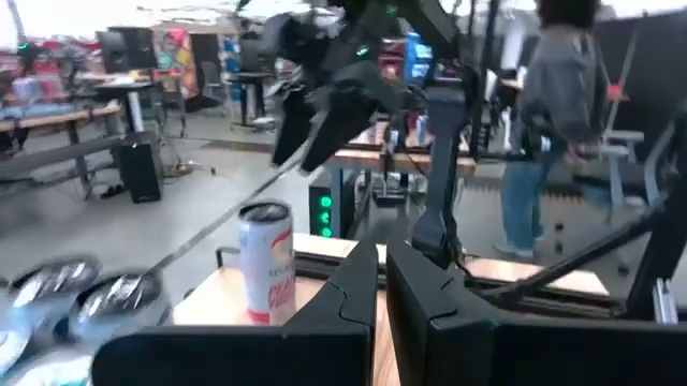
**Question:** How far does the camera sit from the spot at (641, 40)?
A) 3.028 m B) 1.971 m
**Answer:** A)

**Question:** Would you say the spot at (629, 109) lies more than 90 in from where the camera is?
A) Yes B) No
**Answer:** A)

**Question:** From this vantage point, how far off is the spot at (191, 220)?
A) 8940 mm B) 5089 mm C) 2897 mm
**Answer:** C)

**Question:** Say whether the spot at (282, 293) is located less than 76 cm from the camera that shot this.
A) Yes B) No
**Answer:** A)

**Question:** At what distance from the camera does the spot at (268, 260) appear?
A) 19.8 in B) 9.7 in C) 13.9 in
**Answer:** C)

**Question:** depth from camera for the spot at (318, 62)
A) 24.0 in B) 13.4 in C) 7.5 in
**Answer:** B)

